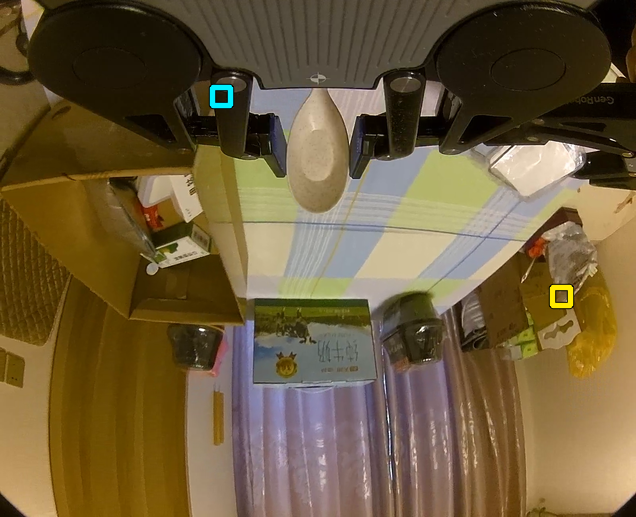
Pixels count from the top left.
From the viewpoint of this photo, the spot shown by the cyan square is 6.1 cm away.
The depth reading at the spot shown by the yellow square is 92.7 cm.
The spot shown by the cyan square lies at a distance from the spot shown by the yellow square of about 138.1 cm.
